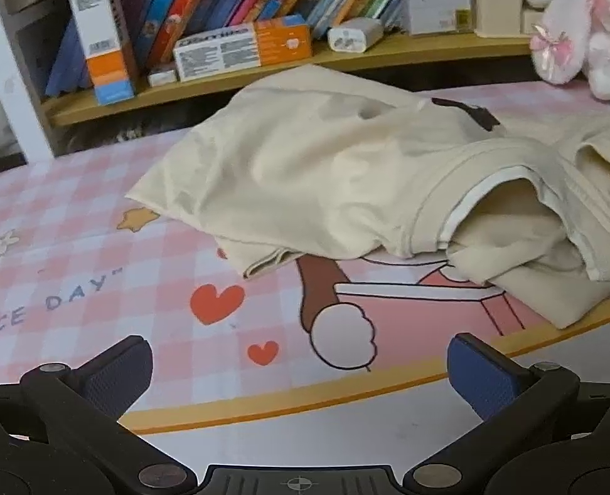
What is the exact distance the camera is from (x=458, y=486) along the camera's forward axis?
0.059 m

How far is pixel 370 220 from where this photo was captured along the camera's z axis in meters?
0.282

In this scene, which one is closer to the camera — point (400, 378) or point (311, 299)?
point (400, 378)

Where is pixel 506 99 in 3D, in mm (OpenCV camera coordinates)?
(210, -152, 439)

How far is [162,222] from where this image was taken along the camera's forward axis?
1.135ft

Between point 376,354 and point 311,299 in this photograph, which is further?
point 311,299

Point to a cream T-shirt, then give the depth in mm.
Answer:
[363,176], 291 mm

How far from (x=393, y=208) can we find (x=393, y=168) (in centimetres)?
2.6

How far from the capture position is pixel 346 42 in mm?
475

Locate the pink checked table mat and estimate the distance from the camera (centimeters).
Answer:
[48, 245], 34.7 centimeters

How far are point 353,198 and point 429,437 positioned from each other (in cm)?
15.7

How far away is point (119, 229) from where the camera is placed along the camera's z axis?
0.350 m

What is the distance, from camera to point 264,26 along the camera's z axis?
0.464 m

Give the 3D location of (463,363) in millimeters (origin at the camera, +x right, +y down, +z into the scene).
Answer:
(45, 34, 127)

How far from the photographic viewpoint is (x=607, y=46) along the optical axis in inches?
14.99

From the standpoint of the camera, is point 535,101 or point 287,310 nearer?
point 287,310

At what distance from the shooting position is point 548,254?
0.232 m

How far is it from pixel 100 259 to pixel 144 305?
0.229 feet

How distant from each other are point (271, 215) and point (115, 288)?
0.116 meters
